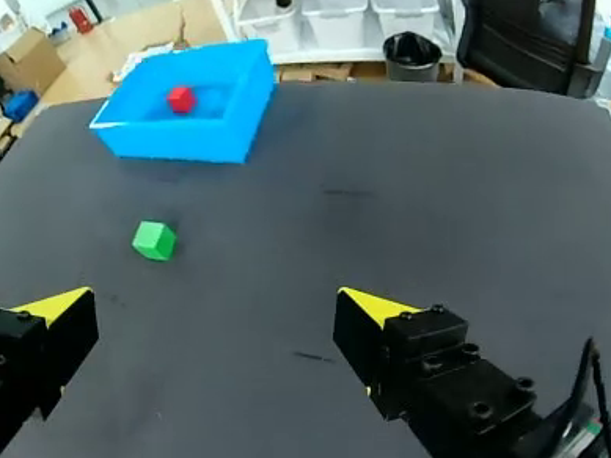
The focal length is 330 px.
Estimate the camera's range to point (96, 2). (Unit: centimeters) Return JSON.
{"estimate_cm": 275.0}

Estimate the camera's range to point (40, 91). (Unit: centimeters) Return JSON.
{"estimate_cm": 218.1}

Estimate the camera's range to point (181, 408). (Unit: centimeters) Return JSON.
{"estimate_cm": 24.7}

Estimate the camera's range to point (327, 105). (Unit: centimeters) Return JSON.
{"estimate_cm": 40.0}

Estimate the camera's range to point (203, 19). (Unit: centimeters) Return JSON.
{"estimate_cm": 217.2}

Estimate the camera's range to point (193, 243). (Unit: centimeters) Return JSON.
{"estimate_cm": 33.1}

